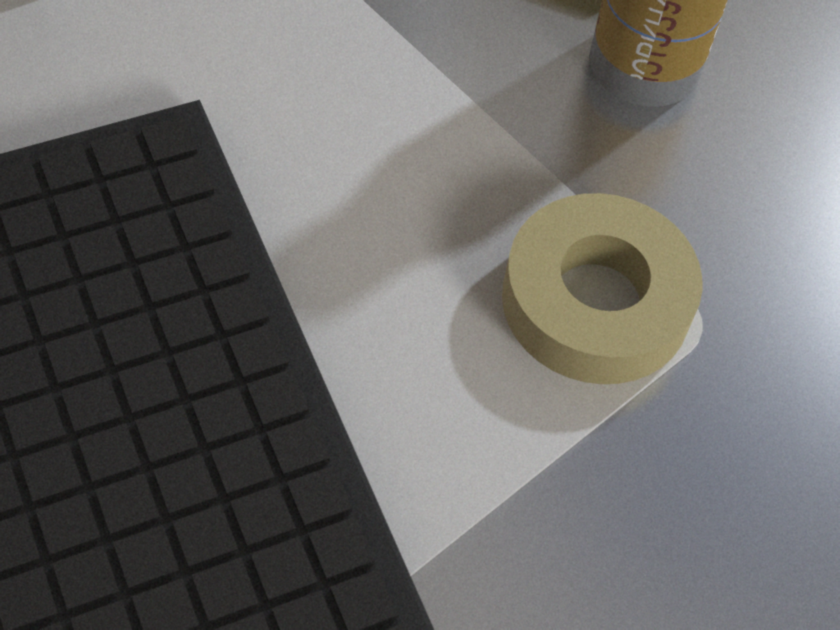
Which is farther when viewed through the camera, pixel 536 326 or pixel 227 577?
pixel 536 326

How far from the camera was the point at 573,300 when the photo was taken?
0.524 m

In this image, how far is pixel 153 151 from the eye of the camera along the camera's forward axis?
547 millimetres

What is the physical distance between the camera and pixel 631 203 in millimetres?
548

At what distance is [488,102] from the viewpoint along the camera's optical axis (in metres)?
0.596

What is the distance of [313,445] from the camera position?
1.606ft

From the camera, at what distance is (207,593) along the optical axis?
0.460 meters

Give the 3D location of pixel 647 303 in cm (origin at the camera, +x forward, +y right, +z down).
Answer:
(52.5, 7.9, -0.4)

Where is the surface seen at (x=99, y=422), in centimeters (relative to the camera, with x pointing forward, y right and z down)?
(48.8, -10.3, 3.4)

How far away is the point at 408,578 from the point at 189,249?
0.467 feet

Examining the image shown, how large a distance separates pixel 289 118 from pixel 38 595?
21.3 cm

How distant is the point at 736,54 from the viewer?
2.029 ft

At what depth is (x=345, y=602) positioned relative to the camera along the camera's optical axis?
0.462 meters

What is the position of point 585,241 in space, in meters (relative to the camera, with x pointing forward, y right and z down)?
(0.541, 0.059, -0.026)

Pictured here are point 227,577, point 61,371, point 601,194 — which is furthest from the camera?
point 601,194

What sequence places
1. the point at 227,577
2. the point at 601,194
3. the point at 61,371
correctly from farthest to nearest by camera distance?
the point at 601,194, the point at 61,371, the point at 227,577

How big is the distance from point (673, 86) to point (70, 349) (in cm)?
25.4

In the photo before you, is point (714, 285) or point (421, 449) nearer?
point (421, 449)

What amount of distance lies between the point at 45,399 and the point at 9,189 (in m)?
0.086

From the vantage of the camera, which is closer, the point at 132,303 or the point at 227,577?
the point at 227,577

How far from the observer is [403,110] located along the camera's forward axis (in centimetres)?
58.7

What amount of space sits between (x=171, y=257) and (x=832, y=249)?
24.5cm

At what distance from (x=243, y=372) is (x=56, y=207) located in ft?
0.314
